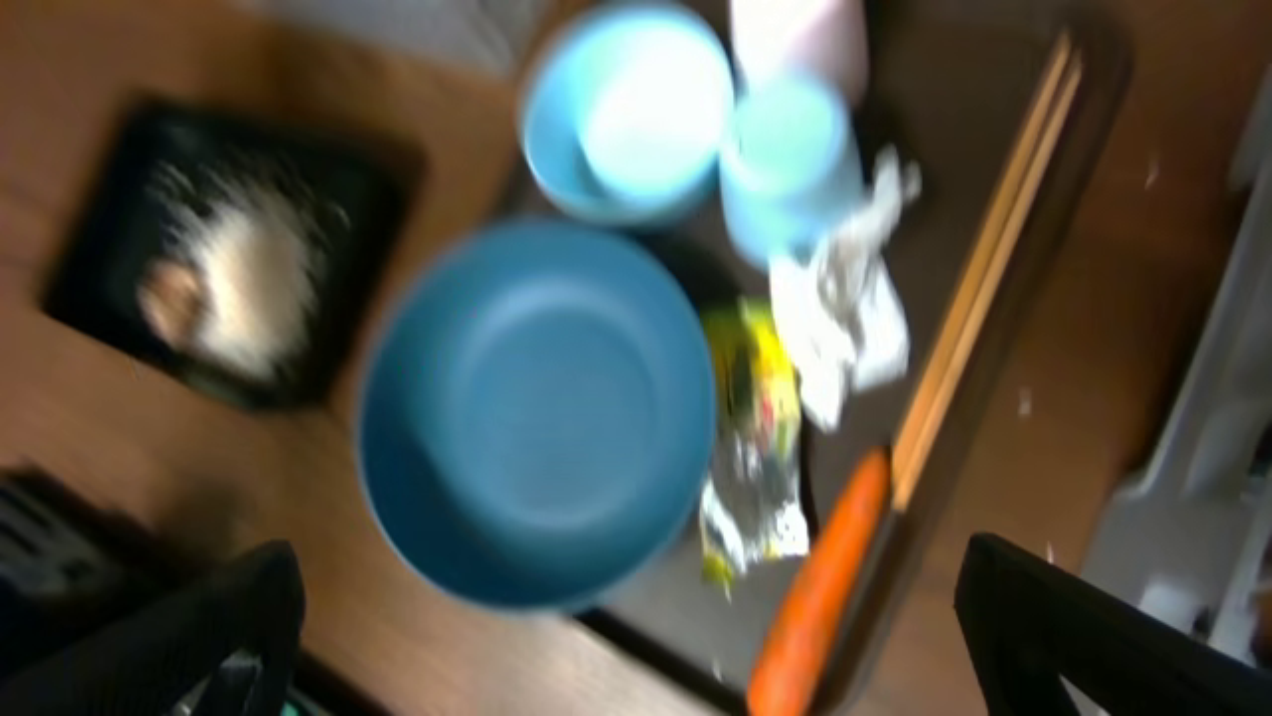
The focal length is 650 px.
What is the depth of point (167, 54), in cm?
54.5
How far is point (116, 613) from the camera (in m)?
0.425
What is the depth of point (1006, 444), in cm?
30.2
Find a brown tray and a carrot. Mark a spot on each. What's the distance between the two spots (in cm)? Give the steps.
Brown tray: at (964, 70), depth ≈ 33.9 cm
Carrot: at (784, 677), depth ≈ 28.5 cm
Difference in the image plane ≈ 31.4 cm
Depth difference = 33.9 - 28.5 = 5.4 cm
Total distance = √(difference in the image plane² + depth difference²) = √(31.4² + 5.4²) = 31.9 cm
